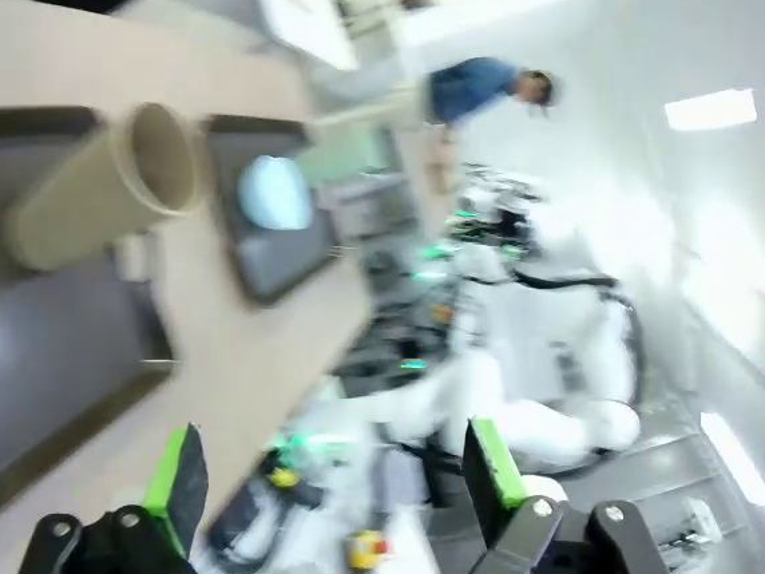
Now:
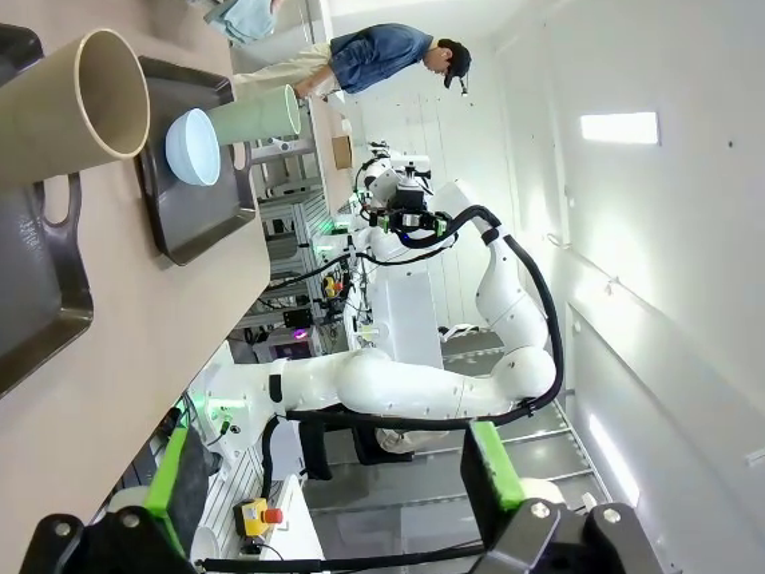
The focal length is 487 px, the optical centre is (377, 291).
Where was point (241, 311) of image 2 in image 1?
[340, 346]
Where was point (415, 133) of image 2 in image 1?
[509, 148]
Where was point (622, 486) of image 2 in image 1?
[748, 488]
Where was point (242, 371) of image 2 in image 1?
[347, 405]
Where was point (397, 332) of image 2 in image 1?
[513, 352]
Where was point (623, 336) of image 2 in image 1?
[740, 330]
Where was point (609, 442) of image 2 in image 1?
[734, 443]
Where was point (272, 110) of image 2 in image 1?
[344, 147]
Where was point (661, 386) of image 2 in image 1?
out of view
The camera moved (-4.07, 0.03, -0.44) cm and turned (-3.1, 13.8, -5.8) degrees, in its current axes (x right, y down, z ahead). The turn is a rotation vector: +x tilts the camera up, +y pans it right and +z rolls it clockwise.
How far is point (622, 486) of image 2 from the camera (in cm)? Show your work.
Same point in image 1: (748, 488)
Lens distortion: too large to triangulate
Estimated depth ~ 307.1 cm
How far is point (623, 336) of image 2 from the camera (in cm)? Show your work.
Same point in image 1: (740, 330)
Lens distortion: too large to triangulate
Estimated depth ~ 297.9 cm
